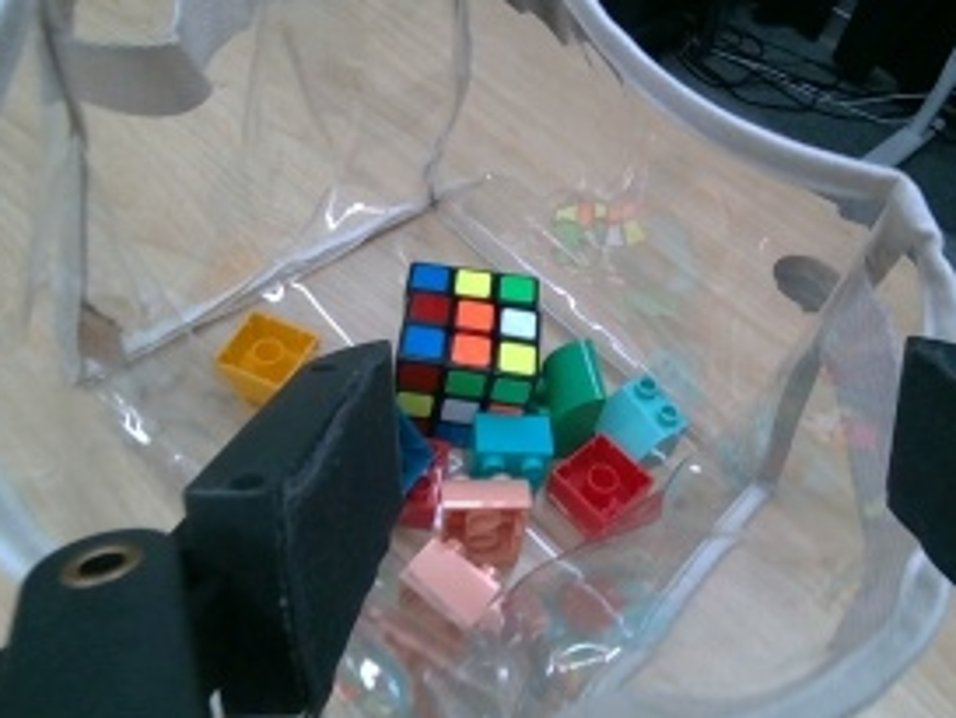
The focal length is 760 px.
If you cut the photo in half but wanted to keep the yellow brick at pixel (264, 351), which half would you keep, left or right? left
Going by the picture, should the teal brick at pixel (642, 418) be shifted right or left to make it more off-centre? right
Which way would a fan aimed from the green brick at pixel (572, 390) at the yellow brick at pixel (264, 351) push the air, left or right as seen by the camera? left
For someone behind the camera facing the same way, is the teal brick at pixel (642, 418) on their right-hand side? yes
